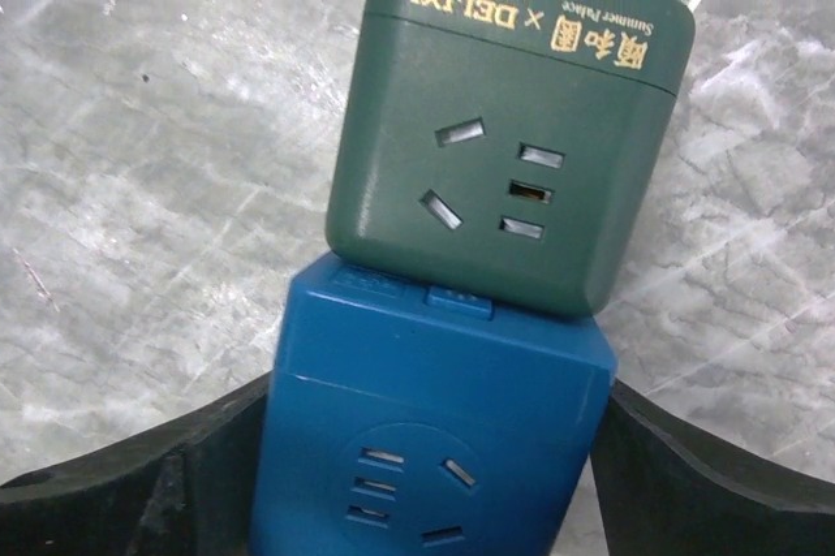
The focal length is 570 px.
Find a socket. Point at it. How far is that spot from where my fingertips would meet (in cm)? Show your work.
Where the fingertips would meet: at (440, 381), depth: about 14.9 cm
Socket: at (511, 97), depth: about 9.4 cm
Ahead = object depth - fingertip depth = 9.4 - 14.9 = -5.5 cm
Right of the fingertips: about 1.4 cm
Down from the fingertips: about -5.4 cm
Distance = sqrt(ahead^2 + right^2 + down^2) = sqrt((-5.5)^2 + 1.4^2 + (-5.4)^2) = 7.8 cm
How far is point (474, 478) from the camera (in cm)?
10.2
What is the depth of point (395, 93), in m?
0.10
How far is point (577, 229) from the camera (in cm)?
9.9
